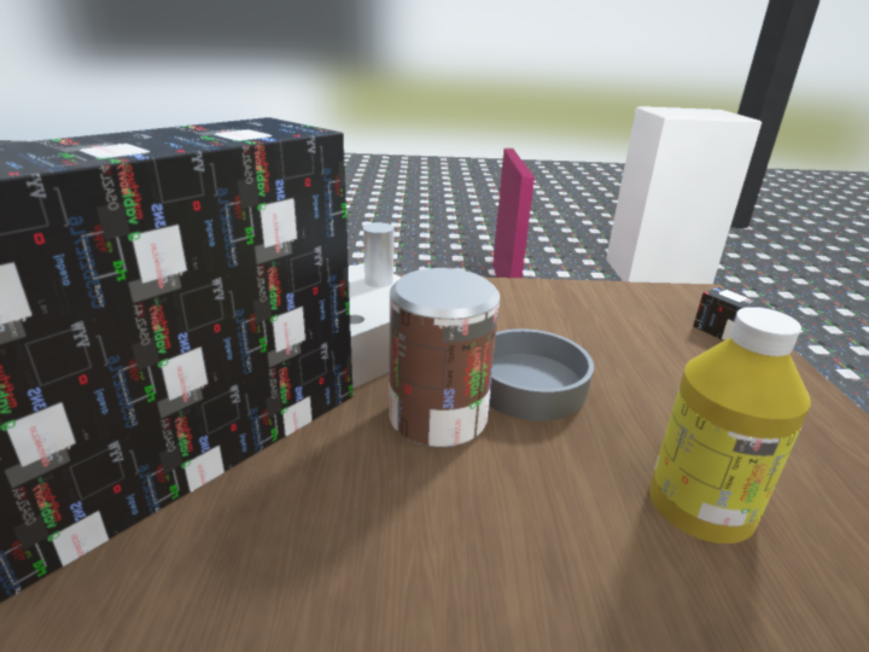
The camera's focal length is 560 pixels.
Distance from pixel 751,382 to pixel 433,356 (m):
0.178
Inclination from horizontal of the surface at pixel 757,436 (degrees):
89
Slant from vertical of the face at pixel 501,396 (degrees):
2
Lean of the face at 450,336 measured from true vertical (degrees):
0
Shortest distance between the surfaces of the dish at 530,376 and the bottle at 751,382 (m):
0.076
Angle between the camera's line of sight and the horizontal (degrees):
28
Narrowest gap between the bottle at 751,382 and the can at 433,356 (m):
0.118
